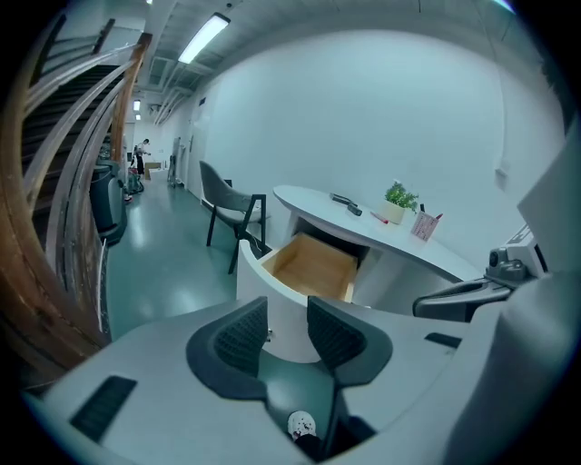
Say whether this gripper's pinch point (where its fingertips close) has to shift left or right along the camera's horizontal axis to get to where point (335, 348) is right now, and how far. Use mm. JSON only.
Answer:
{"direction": "right", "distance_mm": 21}

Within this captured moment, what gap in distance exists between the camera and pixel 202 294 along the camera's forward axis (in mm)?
797

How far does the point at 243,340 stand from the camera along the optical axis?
0.076m

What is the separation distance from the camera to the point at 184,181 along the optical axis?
2736 mm

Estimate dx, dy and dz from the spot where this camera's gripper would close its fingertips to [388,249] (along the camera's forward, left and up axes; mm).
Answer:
(151, -207, 10)

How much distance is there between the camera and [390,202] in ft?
1.780

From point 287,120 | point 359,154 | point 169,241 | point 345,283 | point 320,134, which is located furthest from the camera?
point 169,241

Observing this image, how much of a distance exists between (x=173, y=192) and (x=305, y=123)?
3.076m

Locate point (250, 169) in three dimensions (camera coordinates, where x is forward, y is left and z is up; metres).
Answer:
(1.318, 0.403, 0.616)

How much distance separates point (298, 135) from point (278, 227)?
2.547 feet

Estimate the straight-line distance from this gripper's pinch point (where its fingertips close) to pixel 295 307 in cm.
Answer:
8.2

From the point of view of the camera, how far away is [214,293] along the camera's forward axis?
834mm

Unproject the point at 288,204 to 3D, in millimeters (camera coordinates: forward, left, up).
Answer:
(346, 3, 63)

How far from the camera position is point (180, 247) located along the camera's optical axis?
3.755 feet

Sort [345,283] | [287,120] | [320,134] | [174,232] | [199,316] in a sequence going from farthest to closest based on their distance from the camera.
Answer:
[174,232] > [287,120] > [320,134] > [345,283] > [199,316]

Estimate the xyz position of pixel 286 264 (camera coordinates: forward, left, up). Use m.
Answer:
(0.479, 0.011, -0.126)

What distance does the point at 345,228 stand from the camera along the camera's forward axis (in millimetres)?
273

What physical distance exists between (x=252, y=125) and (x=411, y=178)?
56.83 inches

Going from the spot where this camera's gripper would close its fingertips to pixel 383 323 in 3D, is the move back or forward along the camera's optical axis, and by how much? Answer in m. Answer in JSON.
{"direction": "back", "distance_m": 0.058}

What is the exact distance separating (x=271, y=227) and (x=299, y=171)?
0.552 metres

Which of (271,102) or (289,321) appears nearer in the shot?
(289,321)

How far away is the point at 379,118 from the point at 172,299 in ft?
5.669

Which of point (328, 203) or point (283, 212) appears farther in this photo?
point (283, 212)

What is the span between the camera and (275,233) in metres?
1.245

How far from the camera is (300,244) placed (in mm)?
522

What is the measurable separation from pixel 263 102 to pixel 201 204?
6.316ft

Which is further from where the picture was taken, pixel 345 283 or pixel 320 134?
pixel 320 134
